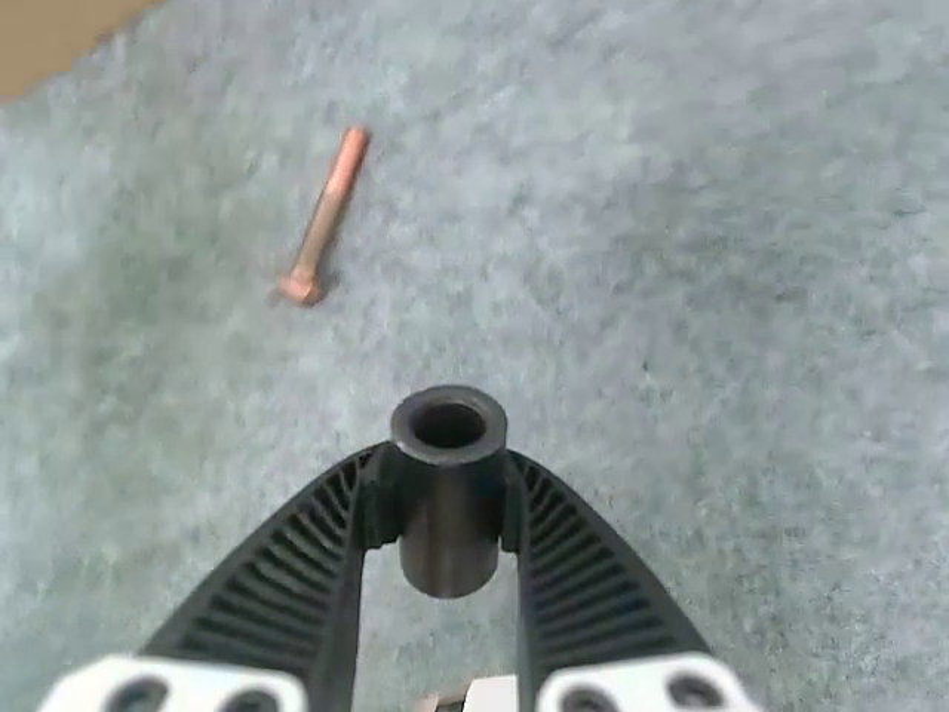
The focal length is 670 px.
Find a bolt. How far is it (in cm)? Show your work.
Pixel: (323, 239)
Edges: (294, 301), (368, 135)
Apparent size = sqrt((368 - 294)**2 + (301 - 135)**2) = 182 px
Actual size ~ 7.5 cm
Depth = focal length * actual size / apparent size = 670 * 7.5 / 182 = 27.6 cm
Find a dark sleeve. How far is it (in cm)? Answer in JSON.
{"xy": [448, 536], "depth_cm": 11.9}
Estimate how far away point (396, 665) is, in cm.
25.8
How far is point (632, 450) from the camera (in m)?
0.258
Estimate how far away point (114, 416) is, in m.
0.275
